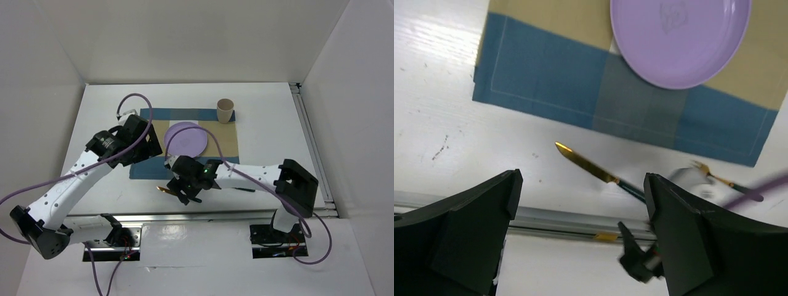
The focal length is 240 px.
Question: Is the gold fork at x=720, y=179 still farther away than 3 inches along the line the tool tip is pointing?
Answer: Yes.

Question: How far must I translate sideways so my jaws align with the gold fork at x=720, y=179? Round it.
Answer: Right: 9 inches.

